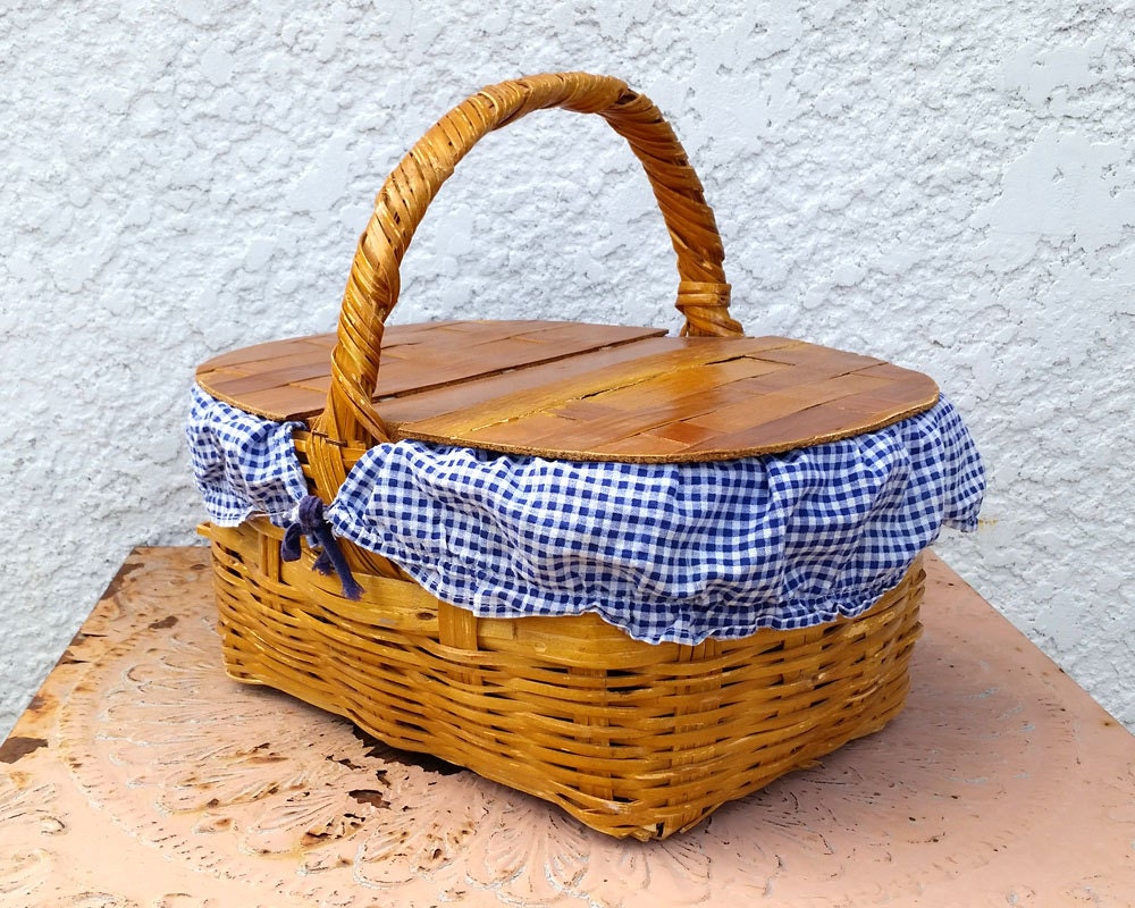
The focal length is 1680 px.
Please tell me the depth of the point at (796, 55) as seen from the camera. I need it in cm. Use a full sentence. The estimated depth of the point at (796, 55) from the camera is 110.3 centimetres.
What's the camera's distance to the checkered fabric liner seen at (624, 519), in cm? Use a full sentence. The camera is separated from the checkered fabric liner seen at (624, 519) by 71.4 centimetres.
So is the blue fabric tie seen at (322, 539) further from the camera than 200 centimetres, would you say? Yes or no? No
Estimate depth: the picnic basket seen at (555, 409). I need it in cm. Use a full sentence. The camera's distance to the picnic basket seen at (555, 409) comes out to 81.5 centimetres.
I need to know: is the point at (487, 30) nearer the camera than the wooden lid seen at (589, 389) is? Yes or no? No
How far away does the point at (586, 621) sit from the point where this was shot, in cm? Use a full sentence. The depth at the point at (586, 621) is 75.6 centimetres.
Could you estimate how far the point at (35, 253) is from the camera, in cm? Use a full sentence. The point at (35, 253) appears at a camera distance of 112.3 centimetres.
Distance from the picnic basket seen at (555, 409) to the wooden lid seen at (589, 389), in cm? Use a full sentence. distance from the wooden lid seen at (589, 389) to the picnic basket seen at (555, 409) is roughly 5.2 centimetres
